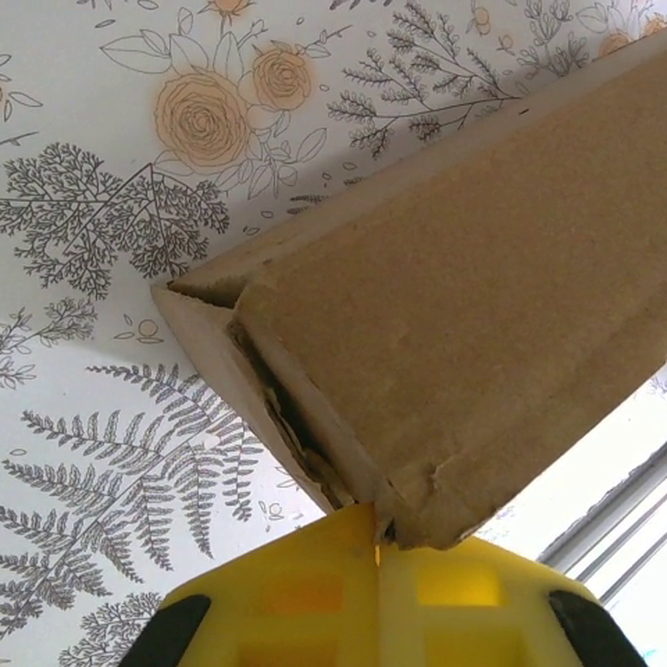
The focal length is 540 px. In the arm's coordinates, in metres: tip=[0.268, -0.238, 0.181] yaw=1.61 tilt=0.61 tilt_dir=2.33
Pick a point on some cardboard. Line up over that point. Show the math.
Cardboard: pixel (428, 334)
Where the gripper would land: (206, 393)
Offset right in the picture ~ 0.007 m
Offset up in the picture ~ 0.035 m
Picture right, in the arm's axes = (cos(yaw), sin(yaw)) = (cos(1.61), sin(1.61)) = (-0.039, 0.999)
Picture up, in the arm's axes = (-sin(yaw), cos(yaw)) = (-0.999, -0.039)
Move = offset right * picture right + offset up * picture up = 0.007 * (-0.039, 0.999) + 0.035 * (-0.999, -0.039) = (-0.035, 0.006) m
Goal = tip + move = (0.268, -0.238) + (-0.035, 0.006) = (0.233, -0.232) m
Distance to move = sqrt((-0.035)**2 + 0.006**2) = 0.036 m
Lined up before moving (within 0.02 m)? 0.036 >= 0.02, so no
